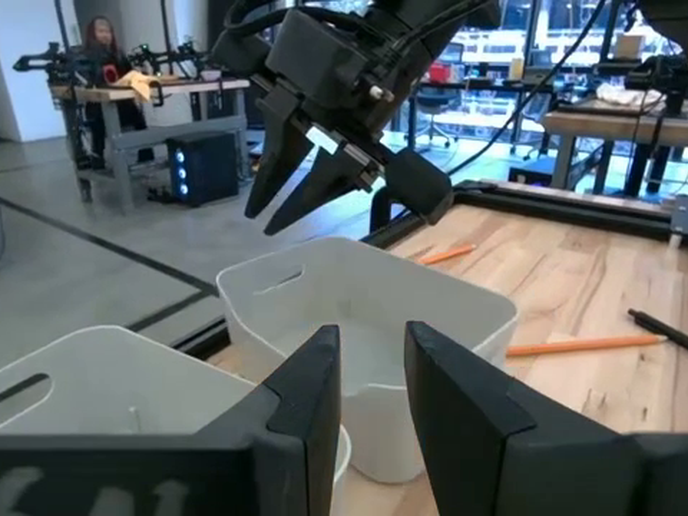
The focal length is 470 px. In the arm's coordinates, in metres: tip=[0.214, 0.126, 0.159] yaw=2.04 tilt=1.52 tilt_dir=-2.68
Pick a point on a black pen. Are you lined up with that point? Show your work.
Black pen: pixel (645, 321)
Spot straight below the gripper: below the picture
Gap right in the picture ~ 0.291 m
Gap up in the picture ~ 0.285 m
Picture right, in the arm's axes = (cos(yaw), sin(yaw)) = (cos(2.04), sin(2.04)) = (-0.452, 0.892)
Picture up, in the arm's axes = (-sin(yaw), cos(yaw)) = (-0.892, -0.452)
Move = gap right * picture right + gap up * picture up = 0.291 * (-0.452, 0.892) + 0.285 * (-0.892, -0.452) = (-0.386, 0.131) m
Goal = tip + move = (0.214, 0.126) + (-0.386, 0.131) = (-0.172, 0.257) m
Distance to move = sqrt((-0.386)**2 + 0.131**2) = 0.408 m
Lined up (within 0.02 m)? 0.408 >= 0.02, so no
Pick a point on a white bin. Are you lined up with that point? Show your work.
White bin: pixel (330, 281)
Spot straight below the gripper: below the picture
Gap right in the picture ~ -0.006 m
Gap up in the picture ~ 0.305 m
Picture right, in the arm's axes = (cos(yaw), sin(yaw)) = (cos(2.04), sin(2.04)) = (-0.452, 0.892)
Picture up, in the arm's axes = (-sin(yaw), cos(yaw)) = (-0.892, -0.452)
Move = gap right * picture right + gap up * picture up = -0.006 * (-0.452, 0.892) + 0.305 * (-0.892, -0.452) = (-0.269, -0.143) m
Goal = tip + move = (0.214, 0.126) + (-0.269, -0.143) = (-0.055, -0.017) m
Distance to move = sqrt((-0.269)**2 + (-0.143)**2) = 0.305 m
Lined up (within 0.02 m)? 0.305 >= 0.02, so no
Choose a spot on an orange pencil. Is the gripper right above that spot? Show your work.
Orange pencil: pixel (611, 343)
Spot straight below the gripper: below the picture
Gap right in the picture ~ 0.242 m
Gap up in the picture ~ 0.253 m
Picture right, in the arm's axes = (cos(yaw), sin(yaw)) = (cos(2.04), sin(2.04)) = (-0.452, 0.892)
Picture up, in the arm's axes = (-sin(yaw), cos(yaw)) = (-0.892, -0.452)
Move = gap right * picture right + gap up * picture up = 0.242 * (-0.452, 0.892) + 0.253 * (-0.892, -0.452) = (-0.335, 0.102) m
Goal = tip + move = (0.214, 0.126) + (-0.335, 0.102) = (-0.121, 0.228) m
Distance to move = sqrt((-0.335)**2 + 0.102**2) = 0.350 m
Lined up (within 0.02 m)? 0.350 >= 0.02, so no
